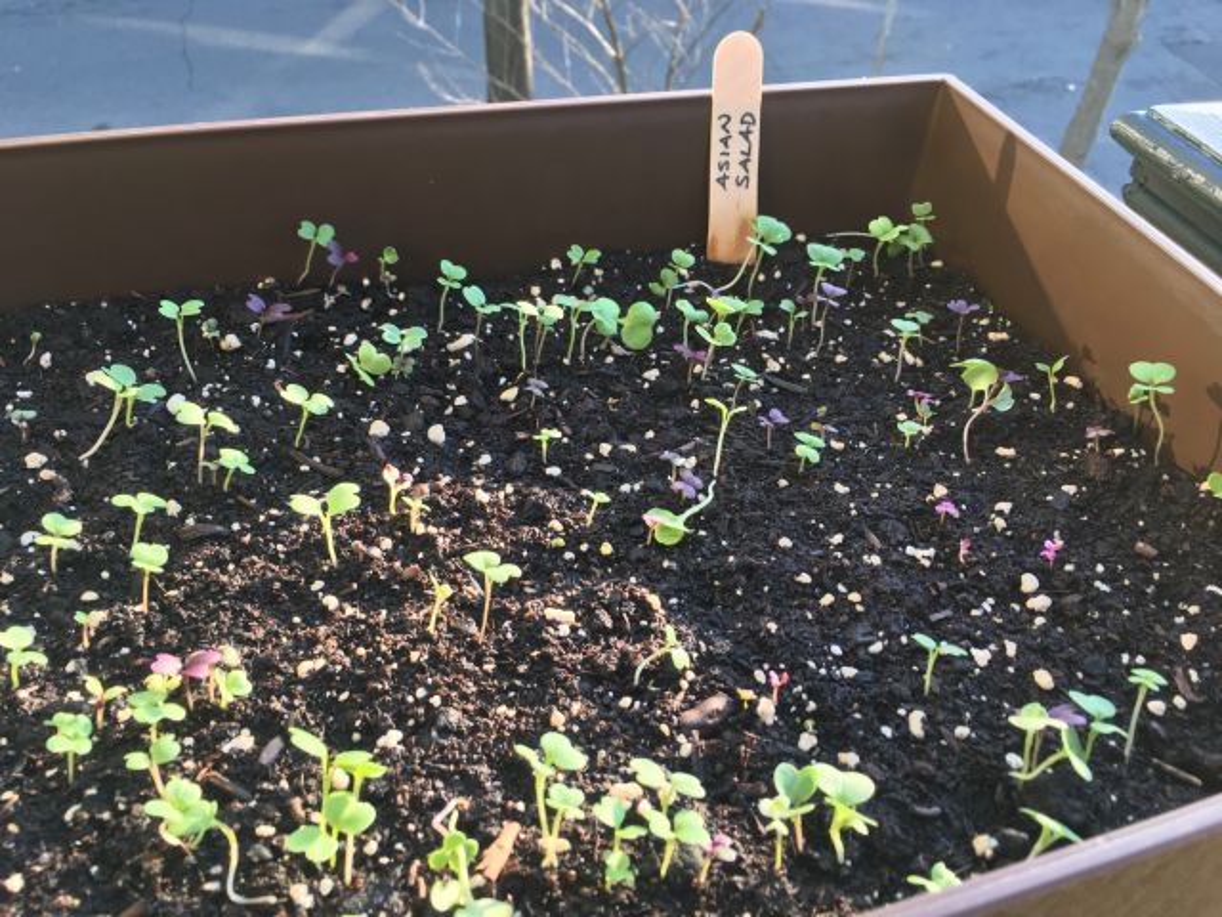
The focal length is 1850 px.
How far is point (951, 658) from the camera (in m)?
0.541
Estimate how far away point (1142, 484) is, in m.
0.588
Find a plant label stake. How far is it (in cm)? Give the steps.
Location: (734, 146)
Edge pixels: (728, 262), (739, 33)
Size in the image = √((739 − 728)² + (262 − 33)²) = 229 px
Real size ≈ 8.3 cm
Distance from the camera = focal length × real size / size in the image = 1850 × 8.3 / 229 = 67.1 cm
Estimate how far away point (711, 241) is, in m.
0.689
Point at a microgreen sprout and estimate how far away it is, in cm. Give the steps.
Location: (545, 795)
Edge pixels: (552, 732), (552, 866)
Size in the image = 866 − 732 = 134 px
Real size ≈ 3.5 cm
Distance from the camera = focal length × real size / size in the image = 1850 × 3.5 / 134 = 48.3 cm
